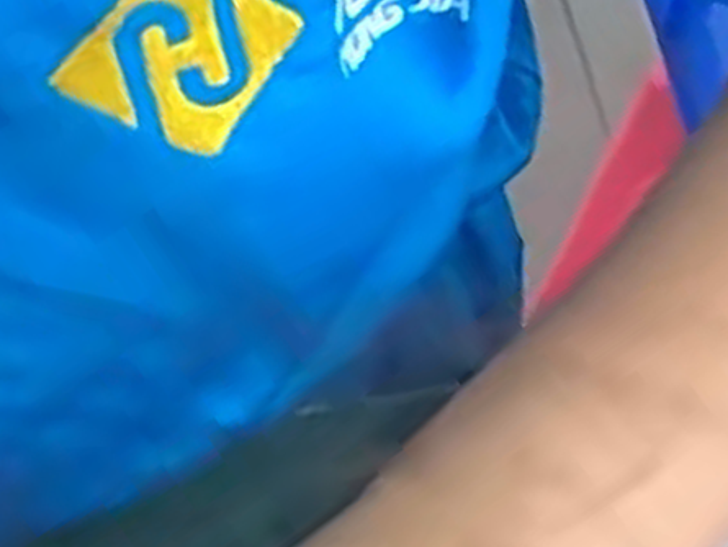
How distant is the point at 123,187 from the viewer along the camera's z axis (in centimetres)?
17.3

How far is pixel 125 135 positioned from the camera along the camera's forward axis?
0.167 m

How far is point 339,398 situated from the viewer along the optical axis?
0.243 meters

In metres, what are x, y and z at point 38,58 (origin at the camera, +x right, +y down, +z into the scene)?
(-0.038, -0.025, 0.157)

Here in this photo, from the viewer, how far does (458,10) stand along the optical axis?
0.191 metres

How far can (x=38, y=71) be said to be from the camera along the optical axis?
157mm

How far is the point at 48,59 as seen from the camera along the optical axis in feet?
0.515

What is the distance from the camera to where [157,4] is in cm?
15.7

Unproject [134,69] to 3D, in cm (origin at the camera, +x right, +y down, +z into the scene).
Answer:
(-2.8, -2.4, 16.2)

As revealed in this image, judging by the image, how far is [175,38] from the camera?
0.162 m

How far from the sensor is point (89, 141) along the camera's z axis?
16.6cm

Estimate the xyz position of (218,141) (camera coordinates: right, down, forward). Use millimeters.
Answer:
(-19, -17, 174)
